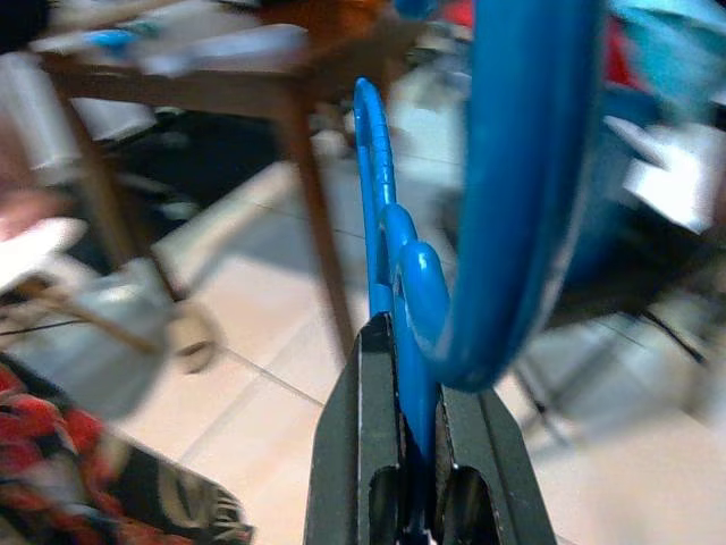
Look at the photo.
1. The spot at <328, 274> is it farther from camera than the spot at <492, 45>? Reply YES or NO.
YES
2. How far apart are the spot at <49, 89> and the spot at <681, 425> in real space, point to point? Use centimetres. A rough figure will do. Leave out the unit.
139
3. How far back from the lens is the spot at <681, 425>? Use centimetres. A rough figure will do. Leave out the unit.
89
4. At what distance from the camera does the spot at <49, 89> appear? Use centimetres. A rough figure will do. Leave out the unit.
90
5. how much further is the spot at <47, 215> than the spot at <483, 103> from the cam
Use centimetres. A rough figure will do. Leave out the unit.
98
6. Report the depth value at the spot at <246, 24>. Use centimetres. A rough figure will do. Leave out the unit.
90
